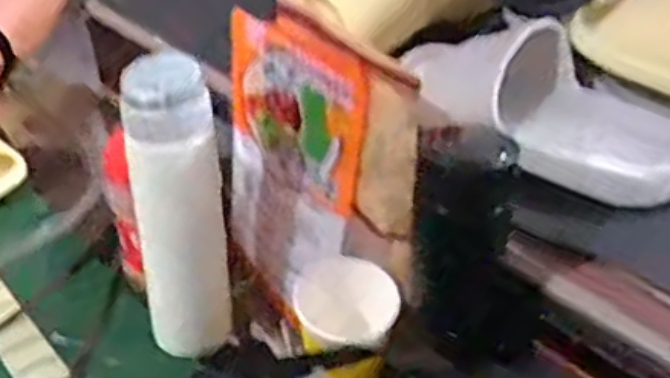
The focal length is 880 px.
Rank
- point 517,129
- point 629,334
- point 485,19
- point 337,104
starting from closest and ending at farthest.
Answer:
point 629,334 < point 337,104 < point 517,129 < point 485,19

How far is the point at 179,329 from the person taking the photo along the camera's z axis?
67.7 cm

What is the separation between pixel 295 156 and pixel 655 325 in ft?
0.91

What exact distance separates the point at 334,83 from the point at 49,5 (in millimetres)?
585

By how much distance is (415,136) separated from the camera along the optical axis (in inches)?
21.92

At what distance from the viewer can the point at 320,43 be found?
1.998ft

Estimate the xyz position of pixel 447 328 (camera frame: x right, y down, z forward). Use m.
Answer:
(0.077, 0.096, 0.609)

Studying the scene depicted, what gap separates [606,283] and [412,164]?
0.485ft

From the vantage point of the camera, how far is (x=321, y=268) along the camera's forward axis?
619 mm

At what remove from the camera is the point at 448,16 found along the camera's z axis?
34.92 inches

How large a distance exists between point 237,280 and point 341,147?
181 mm

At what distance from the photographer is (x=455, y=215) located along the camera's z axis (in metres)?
0.58

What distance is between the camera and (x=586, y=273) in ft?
1.94

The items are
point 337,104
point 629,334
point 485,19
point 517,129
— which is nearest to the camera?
point 629,334

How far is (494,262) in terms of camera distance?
0.59 m

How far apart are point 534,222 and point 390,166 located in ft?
0.41

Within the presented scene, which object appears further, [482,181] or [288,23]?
[288,23]

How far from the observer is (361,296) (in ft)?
2.02

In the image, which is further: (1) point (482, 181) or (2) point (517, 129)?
(2) point (517, 129)

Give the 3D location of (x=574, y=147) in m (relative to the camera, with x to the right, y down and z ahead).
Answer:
(0.179, -0.031, 0.673)

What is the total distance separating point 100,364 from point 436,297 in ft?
0.89

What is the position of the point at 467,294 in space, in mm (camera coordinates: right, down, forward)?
(89, 72, 602)

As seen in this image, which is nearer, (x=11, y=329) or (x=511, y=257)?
(x=511, y=257)
